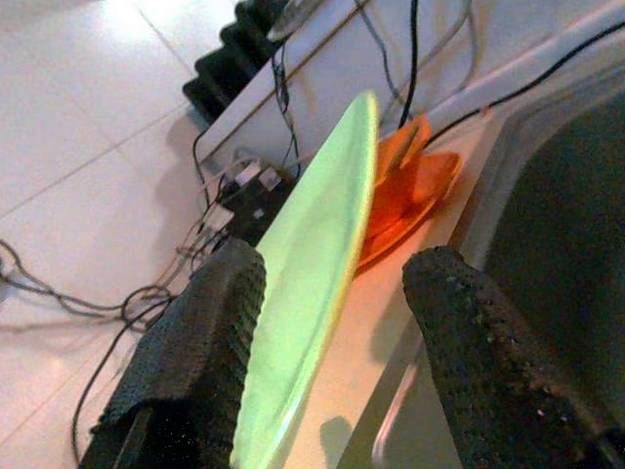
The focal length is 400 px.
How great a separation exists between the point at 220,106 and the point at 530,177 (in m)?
0.680

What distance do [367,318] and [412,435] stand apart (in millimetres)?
119

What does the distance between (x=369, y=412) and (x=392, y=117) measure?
442mm

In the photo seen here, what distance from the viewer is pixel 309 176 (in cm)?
25.2

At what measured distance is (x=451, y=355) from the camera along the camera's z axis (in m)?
0.078

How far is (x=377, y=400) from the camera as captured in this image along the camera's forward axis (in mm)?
228

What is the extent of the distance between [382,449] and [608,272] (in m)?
0.285

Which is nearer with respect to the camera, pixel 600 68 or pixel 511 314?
pixel 511 314

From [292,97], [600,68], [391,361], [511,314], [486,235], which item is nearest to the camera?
[511,314]

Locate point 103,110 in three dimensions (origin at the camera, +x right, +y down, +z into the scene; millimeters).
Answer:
(-436, -252, 815)

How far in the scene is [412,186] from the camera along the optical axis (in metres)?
0.400

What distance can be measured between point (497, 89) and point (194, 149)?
0.639 m

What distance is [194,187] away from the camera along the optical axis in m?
0.890

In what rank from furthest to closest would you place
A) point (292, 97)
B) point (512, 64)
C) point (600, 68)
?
point (292, 97) > point (512, 64) > point (600, 68)

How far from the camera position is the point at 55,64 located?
2.561 ft

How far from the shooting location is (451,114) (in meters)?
0.522

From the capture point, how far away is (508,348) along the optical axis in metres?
0.064

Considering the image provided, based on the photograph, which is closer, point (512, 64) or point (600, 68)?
point (600, 68)

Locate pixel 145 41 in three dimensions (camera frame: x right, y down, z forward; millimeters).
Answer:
(-383, -437, 897)

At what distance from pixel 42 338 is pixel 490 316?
789 millimetres

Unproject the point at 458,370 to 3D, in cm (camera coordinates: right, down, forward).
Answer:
(2.8, 2.7, 7.5)

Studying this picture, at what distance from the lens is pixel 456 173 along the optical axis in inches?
14.69

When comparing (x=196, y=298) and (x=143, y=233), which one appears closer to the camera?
(x=196, y=298)
